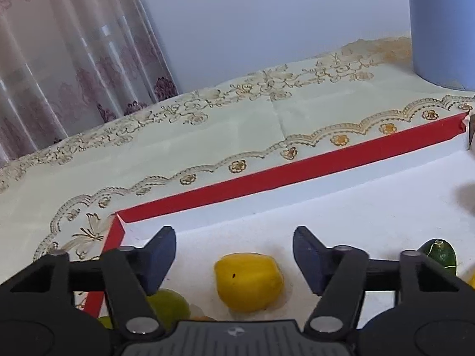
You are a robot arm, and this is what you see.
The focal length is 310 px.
Is the tray seen at (383,196) or the cucumber stub seen at (437,248) the nearer one? Tell me briefly.
=> The cucumber stub, I think.
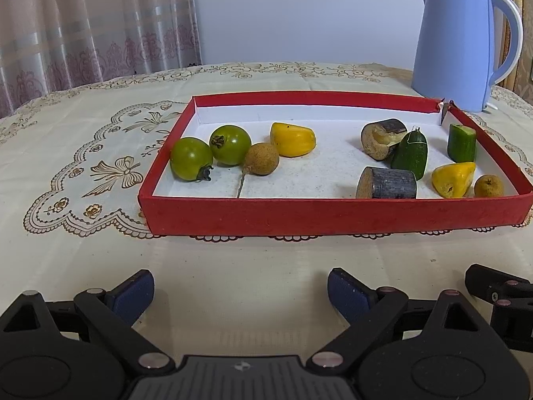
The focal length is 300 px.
Is the yellow wedge-shaped fruit seen at (291,139) or the blue kettle seen at (453,66) the nearer one? Tell me briefly.
=> The yellow wedge-shaped fruit, I think.
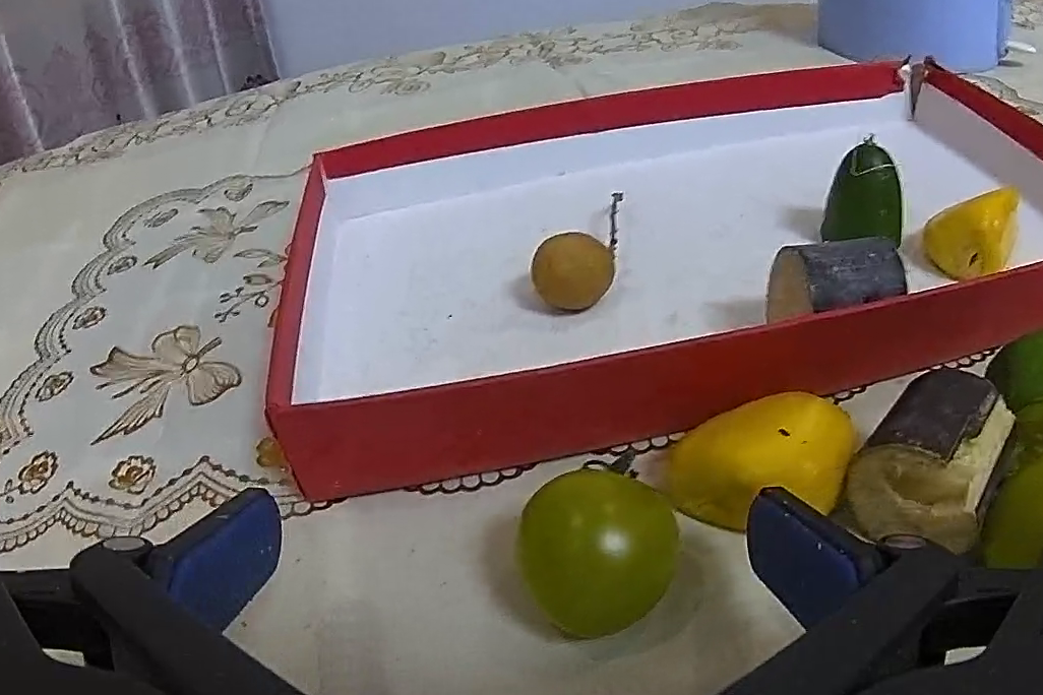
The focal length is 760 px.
Is the embroidered cream cloth seen at (26,365) or the green round fruit seen at (598,539) the nearer one? Tell me briefly.
=> The green round fruit, I think.
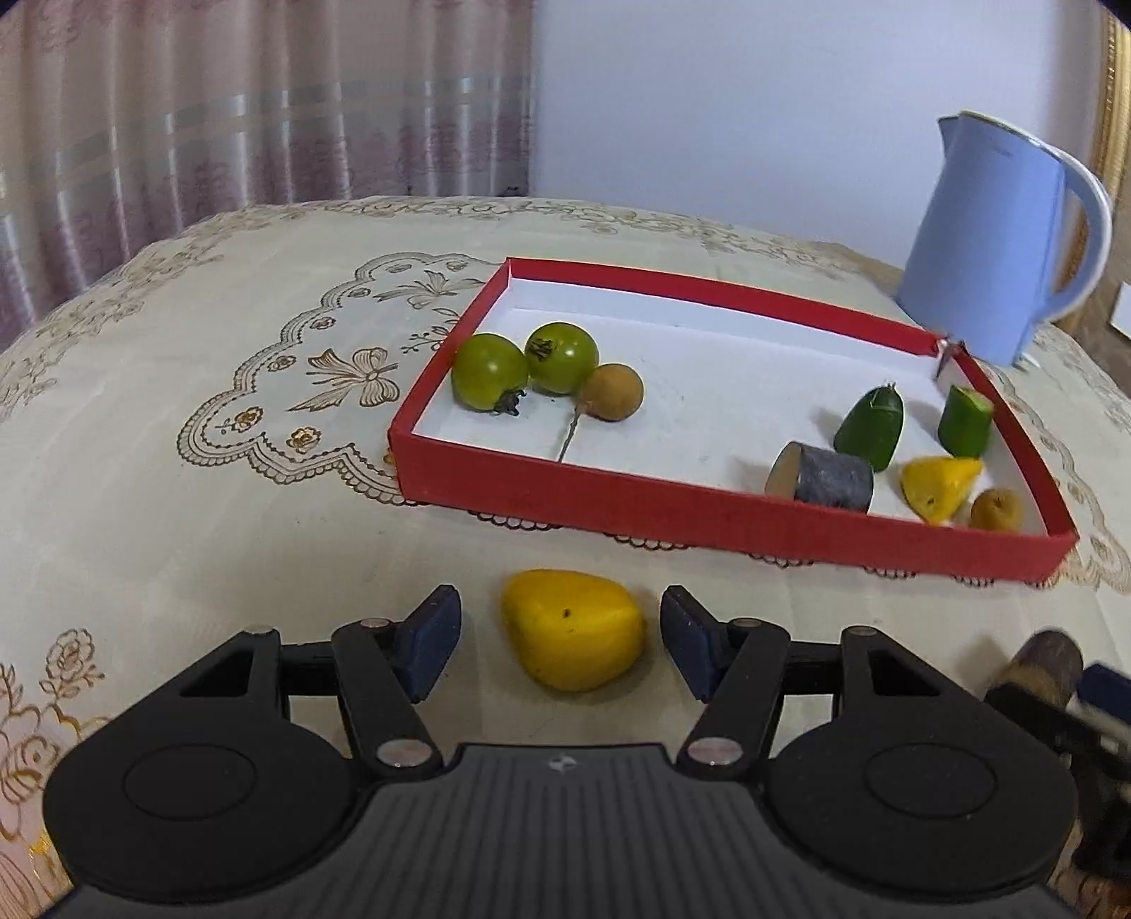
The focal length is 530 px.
Is the smooth yellow mango-shaped fruit seen at (575,626) or the shallow red cardboard tray seen at (449,473) the nearer one? Tell me briefly.
=> The smooth yellow mango-shaped fruit, I think.
